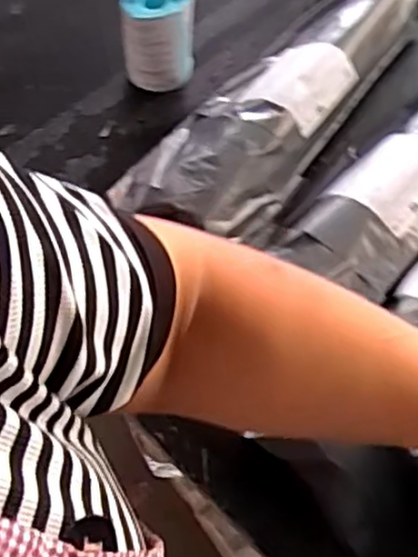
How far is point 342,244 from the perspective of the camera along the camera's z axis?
57.0 cm

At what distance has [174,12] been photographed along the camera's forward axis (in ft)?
2.059

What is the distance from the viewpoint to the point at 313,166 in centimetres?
67.5

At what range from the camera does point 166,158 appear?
0.606 metres

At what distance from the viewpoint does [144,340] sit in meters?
0.330

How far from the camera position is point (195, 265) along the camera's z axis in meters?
0.365

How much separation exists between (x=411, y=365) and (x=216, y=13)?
55.3 cm

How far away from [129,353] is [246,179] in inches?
11.86

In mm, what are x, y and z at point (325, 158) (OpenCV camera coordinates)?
(116, -121, 677)

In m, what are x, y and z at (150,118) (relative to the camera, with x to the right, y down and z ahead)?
(-0.060, -0.166, 0.695)

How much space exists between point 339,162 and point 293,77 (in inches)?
3.74

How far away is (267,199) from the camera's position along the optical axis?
24.04 inches

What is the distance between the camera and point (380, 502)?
1.682 ft

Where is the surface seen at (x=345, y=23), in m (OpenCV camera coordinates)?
(0.141, -0.264, 0.686)

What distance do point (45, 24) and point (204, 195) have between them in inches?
13.31

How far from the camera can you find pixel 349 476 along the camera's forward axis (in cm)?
48.6
